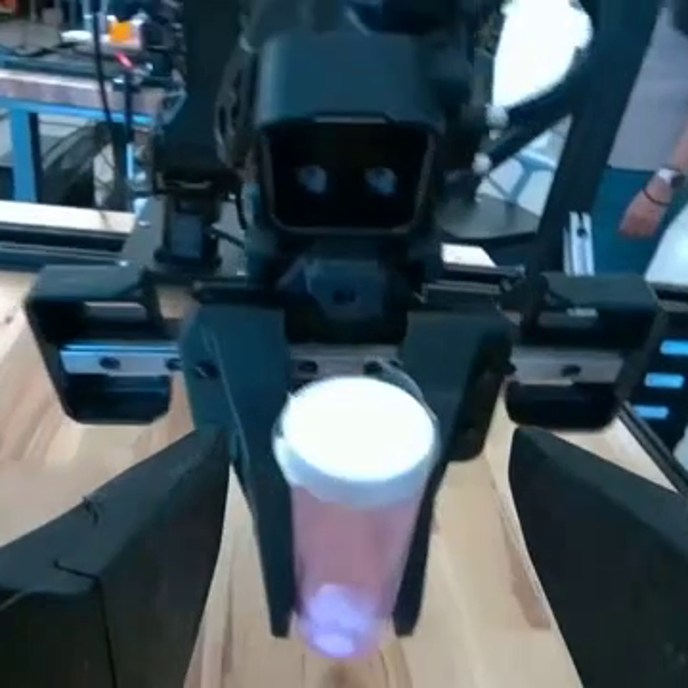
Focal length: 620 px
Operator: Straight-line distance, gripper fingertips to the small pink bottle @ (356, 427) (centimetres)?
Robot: The small pink bottle @ (356, 427) is 0.8 centimetres away.
